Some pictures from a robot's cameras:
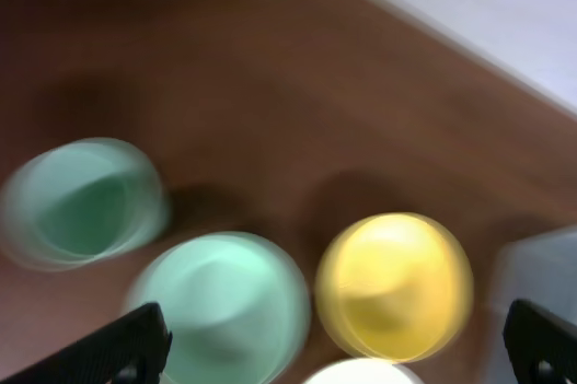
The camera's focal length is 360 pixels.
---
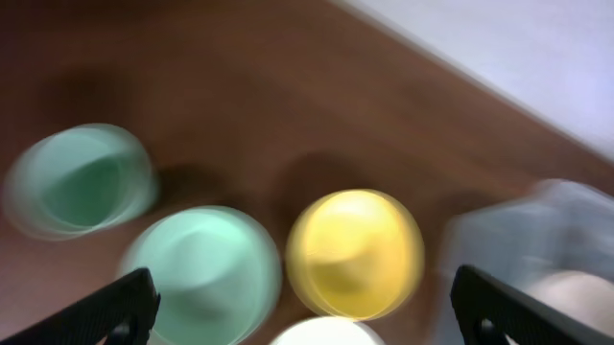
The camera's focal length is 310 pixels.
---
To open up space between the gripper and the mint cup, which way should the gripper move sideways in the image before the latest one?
Right
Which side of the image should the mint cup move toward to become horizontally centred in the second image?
Right
